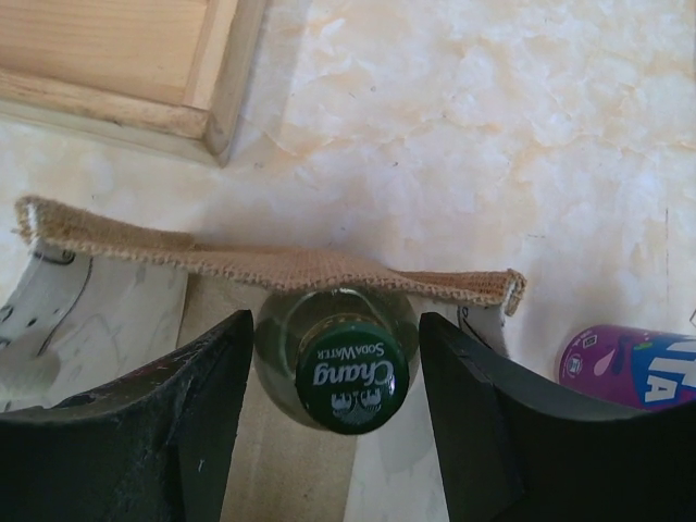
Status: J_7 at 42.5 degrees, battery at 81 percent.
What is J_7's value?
42.5 degrees
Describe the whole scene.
A green-capped bottle stands between two black gripper fingers, by the open edge of a tan and white fabric bag. A purple can with blue and white markings lies to the right, and part of a wooden tray shows at the top left. Everything rests on a pale, marbled surface.
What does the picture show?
A gripper's black fingers are on either side of a green-capped bottle at a fabric bag, with a purple can and a wooden tray nearby.
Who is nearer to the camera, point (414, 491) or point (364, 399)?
point (364, 399)
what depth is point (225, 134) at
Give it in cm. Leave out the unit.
24.6
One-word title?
Bottle
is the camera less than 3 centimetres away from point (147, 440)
Nope.
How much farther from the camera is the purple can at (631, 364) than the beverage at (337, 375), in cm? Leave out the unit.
12.1
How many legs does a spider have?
A spider has eight legs.
